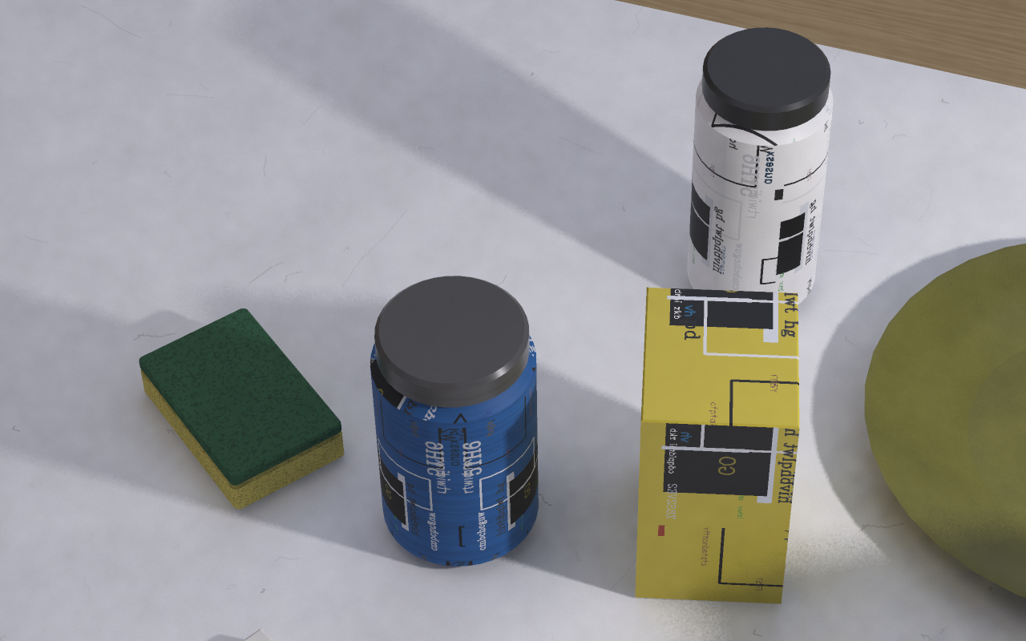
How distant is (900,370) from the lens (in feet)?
3.909

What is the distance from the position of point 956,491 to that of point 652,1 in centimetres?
125.3

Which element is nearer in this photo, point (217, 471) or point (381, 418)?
point (381, 418)

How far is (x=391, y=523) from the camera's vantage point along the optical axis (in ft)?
3.729

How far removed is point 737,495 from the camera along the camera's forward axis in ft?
3.496

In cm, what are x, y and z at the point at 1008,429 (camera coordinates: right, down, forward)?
(23.4, 5.1, 118.3)

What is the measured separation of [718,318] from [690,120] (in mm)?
285

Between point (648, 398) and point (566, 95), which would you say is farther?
point (566, 95)

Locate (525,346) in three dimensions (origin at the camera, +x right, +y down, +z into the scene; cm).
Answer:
(0.5, 1.1, 106.2)

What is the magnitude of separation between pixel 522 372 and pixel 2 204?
36.7 centimetres

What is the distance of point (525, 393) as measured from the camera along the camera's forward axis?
3.512 ft

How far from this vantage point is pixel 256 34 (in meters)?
1.390

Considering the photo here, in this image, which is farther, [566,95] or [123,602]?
[566,95]

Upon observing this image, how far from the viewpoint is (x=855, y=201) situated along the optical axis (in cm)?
129.3

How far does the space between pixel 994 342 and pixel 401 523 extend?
1.011 feet

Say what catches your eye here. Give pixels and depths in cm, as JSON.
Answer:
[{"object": "sponge", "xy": [241, 408], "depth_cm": 117.2}]

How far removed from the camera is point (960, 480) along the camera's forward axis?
45.56 inches

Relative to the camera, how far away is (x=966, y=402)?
119.3cm
